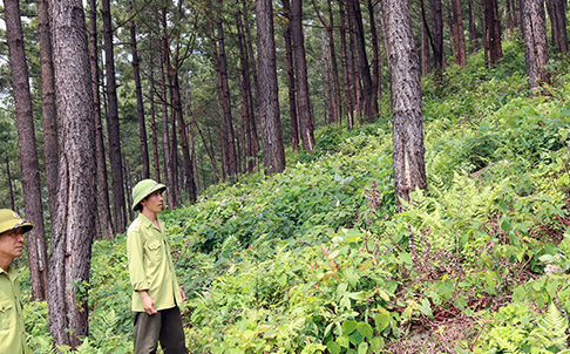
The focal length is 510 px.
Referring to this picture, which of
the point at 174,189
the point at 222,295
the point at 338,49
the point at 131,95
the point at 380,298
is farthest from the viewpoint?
the point at 338,49

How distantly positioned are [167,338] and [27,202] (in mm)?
8036

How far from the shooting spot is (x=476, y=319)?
4.09m

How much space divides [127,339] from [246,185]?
23.9ft

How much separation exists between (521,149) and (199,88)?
33443 mm

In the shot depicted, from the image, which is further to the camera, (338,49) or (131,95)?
(338,49)

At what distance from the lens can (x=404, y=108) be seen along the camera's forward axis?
604cm

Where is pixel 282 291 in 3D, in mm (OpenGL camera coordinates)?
(-32, -1234, -5379)

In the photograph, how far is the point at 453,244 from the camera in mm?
4795

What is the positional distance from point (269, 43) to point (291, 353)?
10.8m

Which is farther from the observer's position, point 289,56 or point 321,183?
point 289,56

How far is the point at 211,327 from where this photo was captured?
5371mm

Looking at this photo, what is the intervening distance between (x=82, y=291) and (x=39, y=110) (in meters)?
27.8

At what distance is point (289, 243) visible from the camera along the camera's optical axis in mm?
6538

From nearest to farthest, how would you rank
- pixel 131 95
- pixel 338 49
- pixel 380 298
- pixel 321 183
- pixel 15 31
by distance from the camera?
pixel 380 298 < pixel 321 183 < pixel 15 31 < pixel 131 95 < pixel 338 49

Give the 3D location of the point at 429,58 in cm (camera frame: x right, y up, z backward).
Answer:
(888, 726, -3187)

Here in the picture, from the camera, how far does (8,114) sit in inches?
1111

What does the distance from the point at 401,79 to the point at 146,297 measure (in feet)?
12.3

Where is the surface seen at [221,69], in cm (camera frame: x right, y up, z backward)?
(-304, 506, -2433)

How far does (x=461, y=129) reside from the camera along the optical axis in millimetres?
9520

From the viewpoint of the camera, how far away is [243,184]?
13610 millimetres

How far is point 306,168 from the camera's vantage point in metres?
10.8

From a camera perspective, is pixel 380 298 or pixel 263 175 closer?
pixel 380 298
